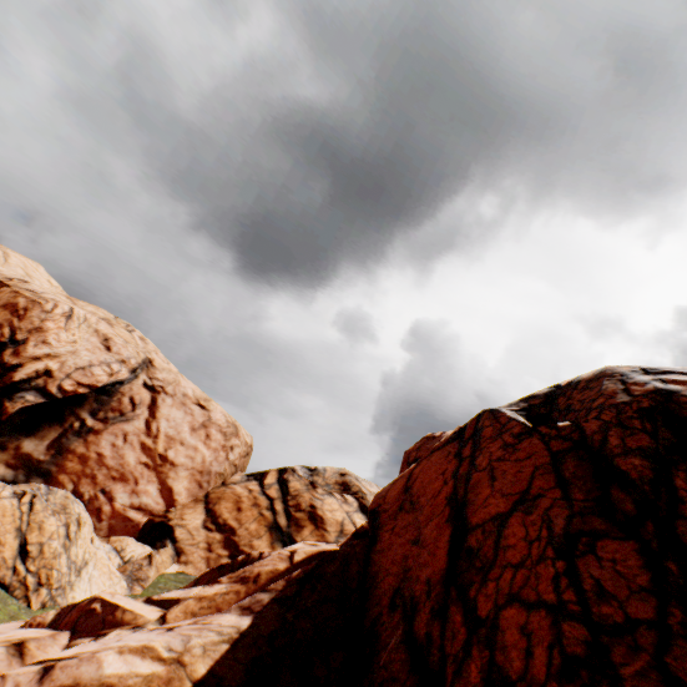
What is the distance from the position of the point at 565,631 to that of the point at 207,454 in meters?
38.1

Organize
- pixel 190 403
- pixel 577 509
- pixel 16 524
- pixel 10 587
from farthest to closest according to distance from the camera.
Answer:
1. pixel 190 403
2. pixel 16 524
3. pixel 10 587
4. pixel 577 509

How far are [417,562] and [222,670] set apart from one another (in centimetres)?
573

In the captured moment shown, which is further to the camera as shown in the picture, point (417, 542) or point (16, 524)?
point (16, 524)

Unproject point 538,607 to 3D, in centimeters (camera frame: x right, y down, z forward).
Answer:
(370, 505, 780)

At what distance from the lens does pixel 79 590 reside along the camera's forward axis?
22248mm

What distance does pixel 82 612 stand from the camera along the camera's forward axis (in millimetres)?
15138

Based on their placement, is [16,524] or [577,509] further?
[16,524]

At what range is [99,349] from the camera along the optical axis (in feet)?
114

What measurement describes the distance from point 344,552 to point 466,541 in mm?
4880

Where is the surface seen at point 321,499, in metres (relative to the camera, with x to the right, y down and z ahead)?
(-2.24, 15.20, 39.15)

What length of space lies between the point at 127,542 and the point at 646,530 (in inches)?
1239

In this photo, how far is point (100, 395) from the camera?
116 ft

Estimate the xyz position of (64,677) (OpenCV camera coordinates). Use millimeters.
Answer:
(-6042, 7220, 8635)

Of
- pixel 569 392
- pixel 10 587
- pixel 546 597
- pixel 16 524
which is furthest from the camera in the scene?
pixel 16 524

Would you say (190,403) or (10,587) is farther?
(190,403)

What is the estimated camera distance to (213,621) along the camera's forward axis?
11.6m

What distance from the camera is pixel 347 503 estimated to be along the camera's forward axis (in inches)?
1582

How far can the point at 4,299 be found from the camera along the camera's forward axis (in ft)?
102

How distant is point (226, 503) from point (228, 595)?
2388 cm

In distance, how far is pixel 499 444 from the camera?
12.3m

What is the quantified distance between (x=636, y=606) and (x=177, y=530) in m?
34.5

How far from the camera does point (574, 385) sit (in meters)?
14.1
